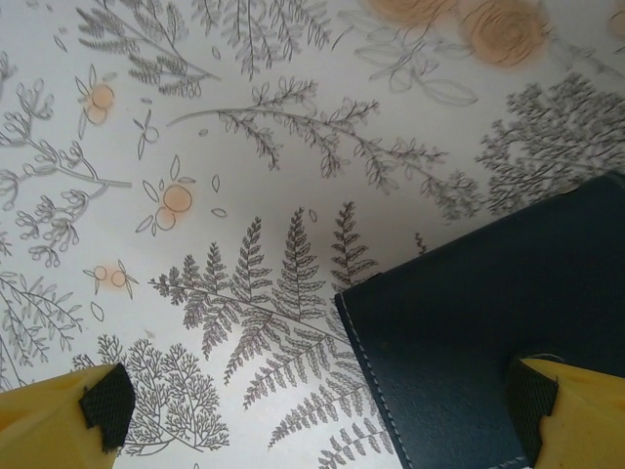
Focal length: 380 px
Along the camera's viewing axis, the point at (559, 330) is 120 mm out.
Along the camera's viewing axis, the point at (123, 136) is 164 mm out.
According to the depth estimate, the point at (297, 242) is 153 mm from the camera.
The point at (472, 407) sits 123 mm from the camera.
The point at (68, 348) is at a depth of 166 mm.
